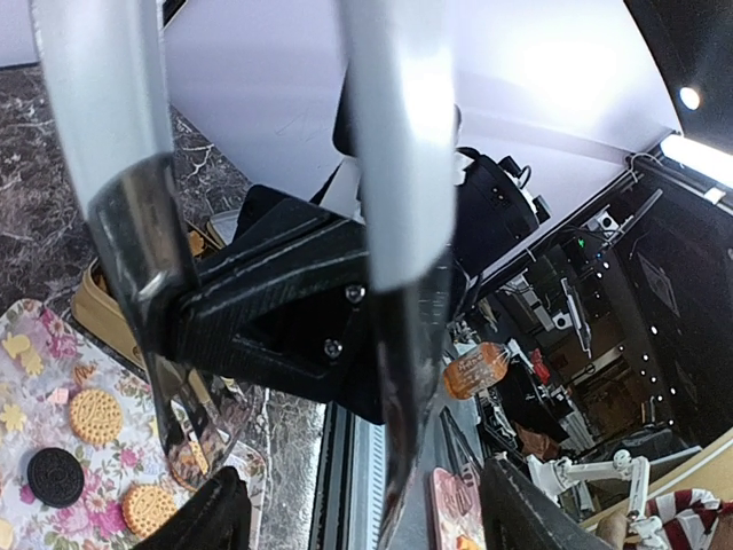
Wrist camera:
Which side should the gripper move toward to decrease its distance from the flower-patterned tray at <87, 526>?
=> left
Please indicate whether the gripper jaws are to the right or left of the golden cookie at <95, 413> in the image.
=> right
Up or down: which image direction moves the gripper away from the flower-patterned tray at <87, 526>?
=> up
vertically in the picture, does the flower-patterned tray at <87, 526> go down or up to reach the golden cookie?
=> up
